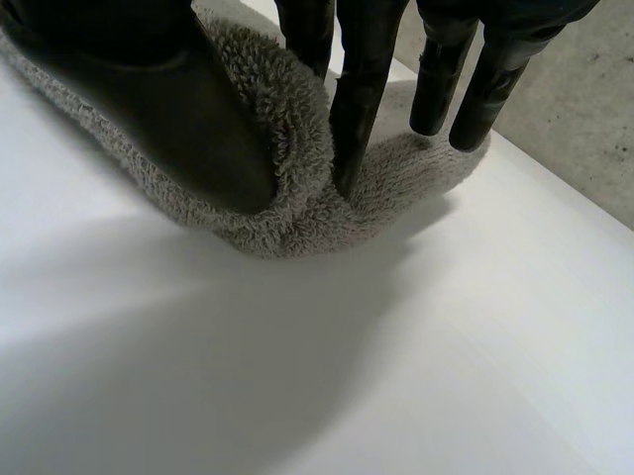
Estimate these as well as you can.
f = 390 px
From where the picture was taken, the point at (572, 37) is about 55.4 cm away.
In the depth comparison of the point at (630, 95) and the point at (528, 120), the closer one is the point at (630, 95).
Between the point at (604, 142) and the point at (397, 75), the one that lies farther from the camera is the point at (397, 75).
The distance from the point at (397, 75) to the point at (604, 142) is 32.0 cm.
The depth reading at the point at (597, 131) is 55.3 cm.
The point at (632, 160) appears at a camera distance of 53.4 cm.
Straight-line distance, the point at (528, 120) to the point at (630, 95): 12.5 cm.
